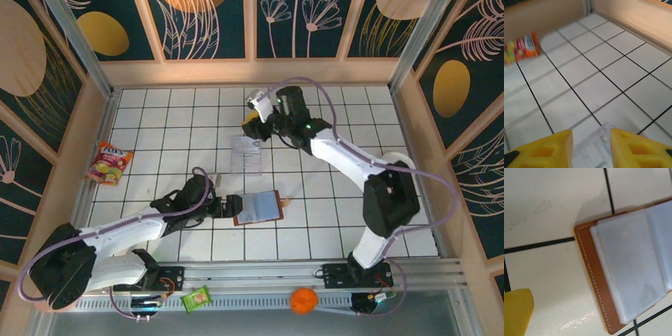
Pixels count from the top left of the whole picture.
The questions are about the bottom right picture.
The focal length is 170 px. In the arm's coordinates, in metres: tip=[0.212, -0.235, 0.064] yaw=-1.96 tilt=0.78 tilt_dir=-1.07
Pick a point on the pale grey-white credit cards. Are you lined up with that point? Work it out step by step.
Pale grey-white credit cards: at (632, 265)
Where the gripper would land if lowered vertically: (578, 283)
Gap right in the picture ≈ 0.051 m
Gap up in the picture ≈ 0.015 m
Picture right, in the arm's axes = (cos(yaw), sin(yaw)) = (cos(-1.96), sin(-1.96)) = (-0.379, -0.925)
Picture up, in the arm's axes = (-sin(yaw), cos(yaw)) = (0.925, -0.379)
Move = gap right × picture right + gap up × picture up = 0.051 × (-0.379, -0.925) + 0.015 × (0.925, -0.379) = (-0.005, -0.053) m
Target = tip + move = (0.212, -0.235) + (-0.005, -0.053) = (0.207, -0.288) m
Length of the move = √((-0.005)² + (-0.053)²) = 0.053 m
Lined up (within 0.02 m)? 0.053 ≥ 0.02, so no
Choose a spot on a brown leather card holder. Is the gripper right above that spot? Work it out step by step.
Brown leather card holder: at (591, 273)
Where the gripper would land if lowered vertically: (578, 283)
Gap right in the picture ≈ 0.010 m
Gap up in the picture ≈ 0.007 m
Picture right, in the arm's axes = (cos(yaw), sin(yaw)) = (cos(-1.96), sin(-1.96)) = (-0.379, -0.925)
Picture up, in the arm's axes = (-sin(yaw), cos(yaw)) = (0.925, -0.379)
Move = gap right × picture right + gap up × picture up = 0.010 × (-0.379, -0.925) + 0.007 × (0.925, -0.379) = (0.003, -0.012) m
Target = tip + move = (0.212, -0.235) + (0.003, -0.012) = (0.215, -0.247) m
Length of the move = √(0.003² + (-0.012)²) = 0.012 m
Lined up (within 0.02 m)? 0.012 < 0.02, so yes
